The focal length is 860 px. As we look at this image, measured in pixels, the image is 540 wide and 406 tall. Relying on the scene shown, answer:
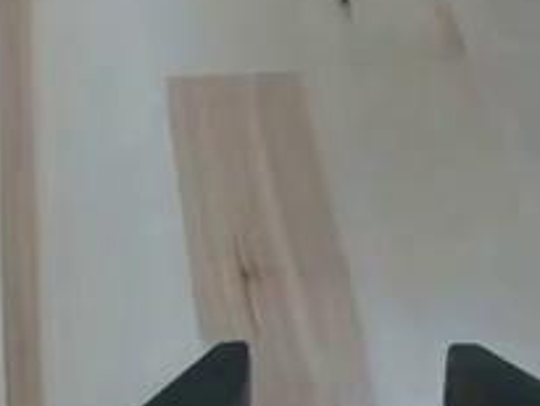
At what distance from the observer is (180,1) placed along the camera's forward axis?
24.5 cm

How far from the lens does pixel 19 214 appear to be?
207mm

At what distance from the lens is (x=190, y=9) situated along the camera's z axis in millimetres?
244

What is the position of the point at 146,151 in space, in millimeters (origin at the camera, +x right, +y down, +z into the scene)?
(-32, -13, 221)

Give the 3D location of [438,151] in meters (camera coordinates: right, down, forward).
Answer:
(0.046, -0.014, 0.236)

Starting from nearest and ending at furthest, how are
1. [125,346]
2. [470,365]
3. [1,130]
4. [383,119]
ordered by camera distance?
[470,365]
[125,346]
[1,130]
[383,119]

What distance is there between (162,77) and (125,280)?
5.9 cm

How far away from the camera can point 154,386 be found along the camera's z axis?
0.632ft

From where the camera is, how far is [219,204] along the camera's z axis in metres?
0.217

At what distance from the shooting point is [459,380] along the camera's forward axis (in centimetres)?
9.8

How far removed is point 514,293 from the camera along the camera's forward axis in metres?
0.219

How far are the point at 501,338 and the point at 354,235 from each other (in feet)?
0.147

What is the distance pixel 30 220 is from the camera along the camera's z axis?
207mm

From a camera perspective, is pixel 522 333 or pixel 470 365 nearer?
pixel 470 365

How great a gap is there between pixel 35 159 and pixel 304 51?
8.1 cm

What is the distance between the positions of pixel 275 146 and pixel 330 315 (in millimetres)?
48

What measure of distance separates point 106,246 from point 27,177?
27 mm

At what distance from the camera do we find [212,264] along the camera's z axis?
0.209 metres

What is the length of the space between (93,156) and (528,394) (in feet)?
0.493

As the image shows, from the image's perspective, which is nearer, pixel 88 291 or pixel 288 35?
pixel 88 291

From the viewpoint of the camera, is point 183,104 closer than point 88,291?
No

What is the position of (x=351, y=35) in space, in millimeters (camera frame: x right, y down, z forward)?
(24, -48, 250)

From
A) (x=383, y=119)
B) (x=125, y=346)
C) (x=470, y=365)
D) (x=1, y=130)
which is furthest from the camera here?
(x=383, y=119)
